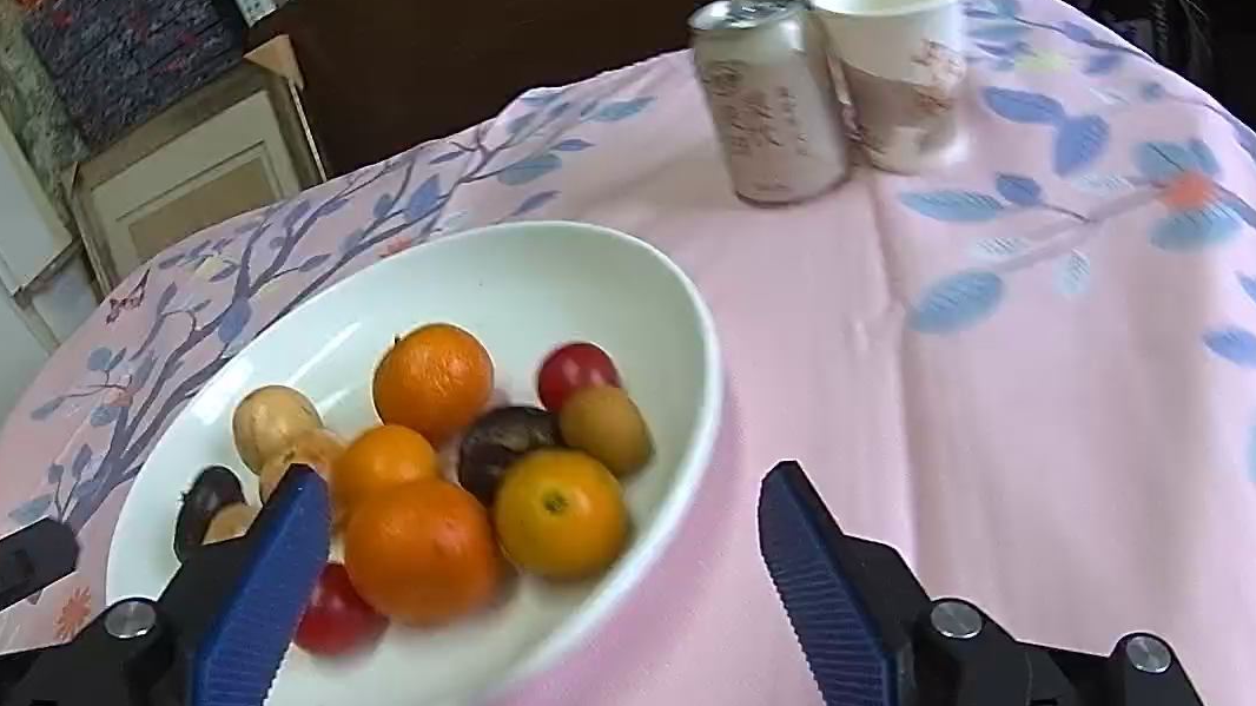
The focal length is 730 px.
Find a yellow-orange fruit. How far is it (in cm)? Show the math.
Position in the image: (559, 512)
Edge pixels: (541, 449), (579, 582)
Size in pixels = √((579 - 541)² + (582 - 449)²) = 138 px
Actual size ≈ 3.8 cm
Depth = focal length · actual size / size in pixels = 730 · 3.8 / 138 = 20.1 cm
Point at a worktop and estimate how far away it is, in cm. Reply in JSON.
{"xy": [1075, 427], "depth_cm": 16.6}
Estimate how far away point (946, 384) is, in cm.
20.6
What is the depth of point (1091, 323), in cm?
18.8
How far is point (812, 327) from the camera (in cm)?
25.9
